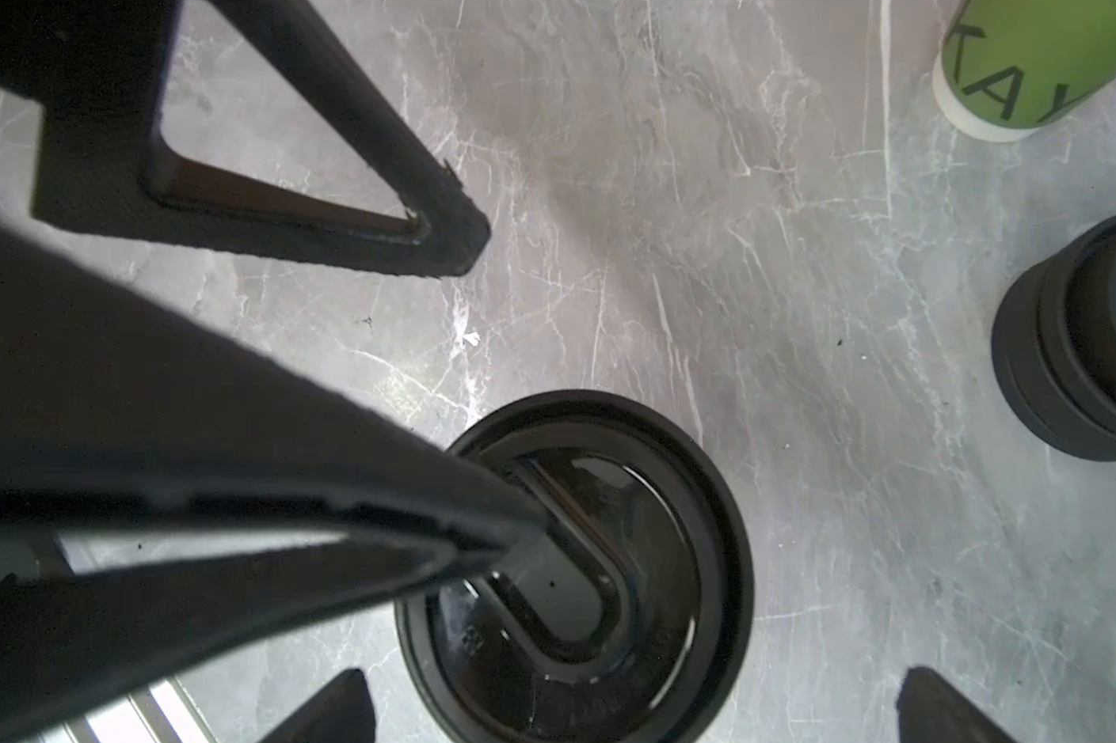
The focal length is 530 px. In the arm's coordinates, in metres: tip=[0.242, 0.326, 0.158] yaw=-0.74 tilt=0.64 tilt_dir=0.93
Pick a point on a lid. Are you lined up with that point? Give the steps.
Lid: pixel (575, 589)
Spot straight below the gripper: (636, 654)
Gap right in the picture ≈ -0.014 m
Gap up in the picture ≈ 0.013 m
Picture right, in the arm's axes = (cos(yaw), sin(yaw)) = (cos(-0.74), sin(-0.74)) = (0.738, -0.674)
Picture up, in the arm's axes = (-sin(yaw), cos(yaw)) = (0.674, 0.738)
Move = gap right × picture right + gap up × picture up = -0.014 × (0.738, -0.674) + 0.013 × (0.674, 0.738) = (-0.002, 0.019) m
Goal = tip + move = (0.242, 0.326) + (-0.002, 0.019) = (0.240, 0.345) m
Distance to move = √((-0.002)² + 0.019²) = 0.019 m
Lined up (within 0.02 m)? 0.019 < 0.02, so yes
